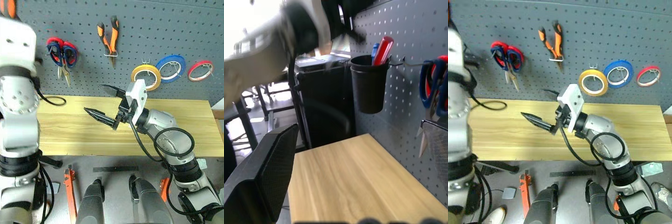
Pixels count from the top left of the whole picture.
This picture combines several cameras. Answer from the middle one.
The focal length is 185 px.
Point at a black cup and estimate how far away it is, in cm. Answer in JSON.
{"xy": [369, 83], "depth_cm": 37.5}
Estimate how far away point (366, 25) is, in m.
0.500
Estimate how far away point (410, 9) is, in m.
0.338
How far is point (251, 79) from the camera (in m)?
0.180
